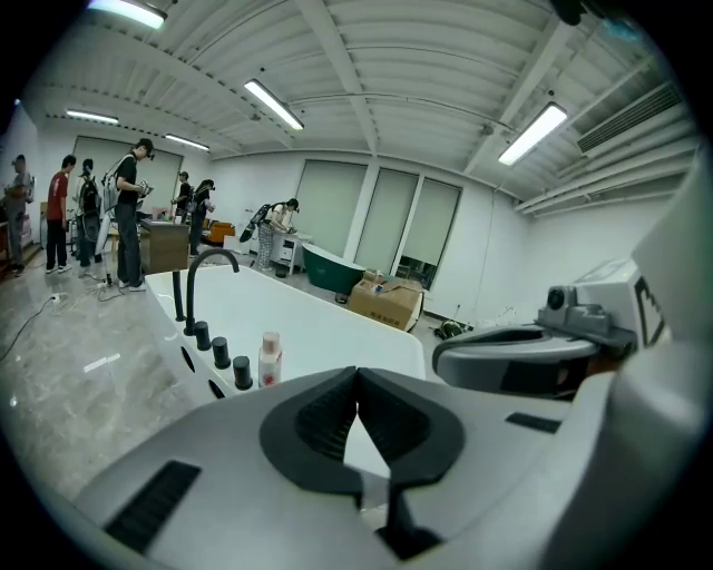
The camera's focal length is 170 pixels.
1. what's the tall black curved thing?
a faucet
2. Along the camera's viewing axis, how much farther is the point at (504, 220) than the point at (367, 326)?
Approx. 164 cm.
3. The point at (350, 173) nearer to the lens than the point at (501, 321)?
No.
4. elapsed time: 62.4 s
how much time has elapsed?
62.4 s have elapsed.
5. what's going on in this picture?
a wide fisheye view from a gripper shows a bright room with a white tub-like fixture up close and several people standing around in the background.
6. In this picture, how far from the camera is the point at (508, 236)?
Approx. 265 cm.
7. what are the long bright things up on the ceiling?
they're fluorescent-style light fixtures.
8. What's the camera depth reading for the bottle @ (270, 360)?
Approx. 28 cm.
